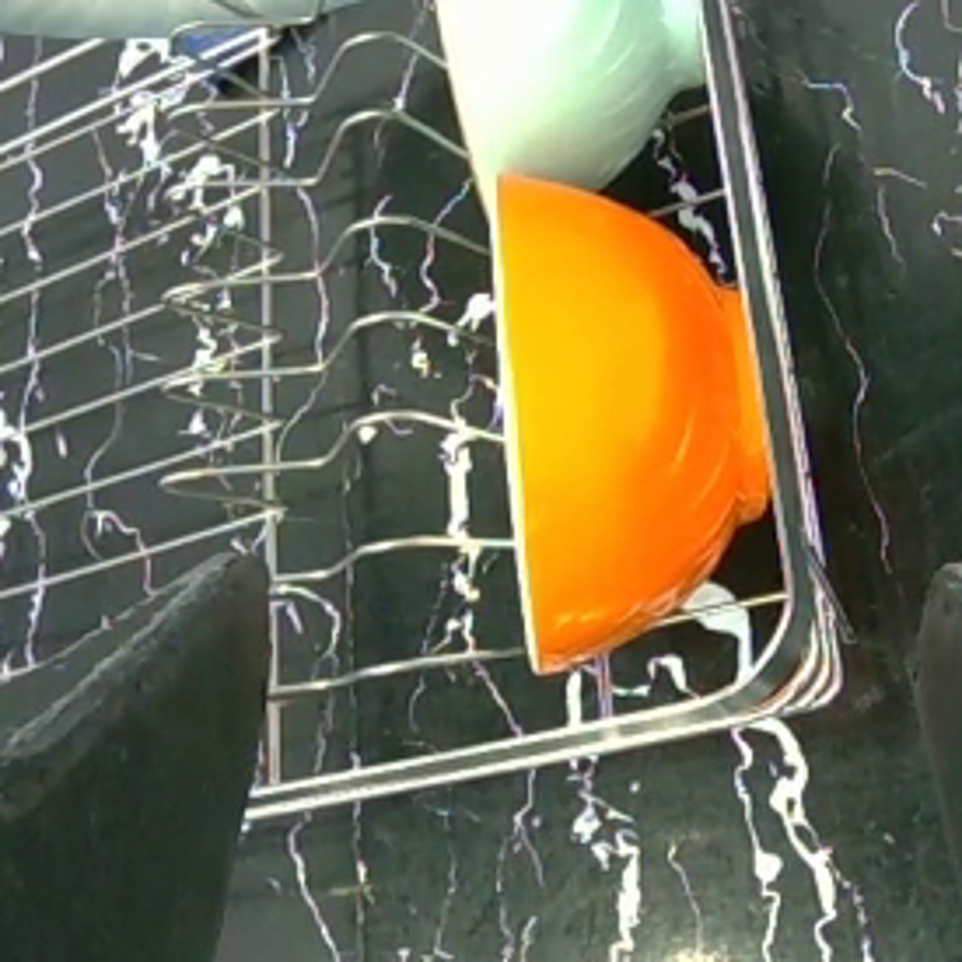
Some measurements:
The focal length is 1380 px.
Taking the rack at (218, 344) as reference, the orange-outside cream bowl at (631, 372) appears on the right side in the photo.
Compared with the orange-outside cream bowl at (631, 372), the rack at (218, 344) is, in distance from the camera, farther.
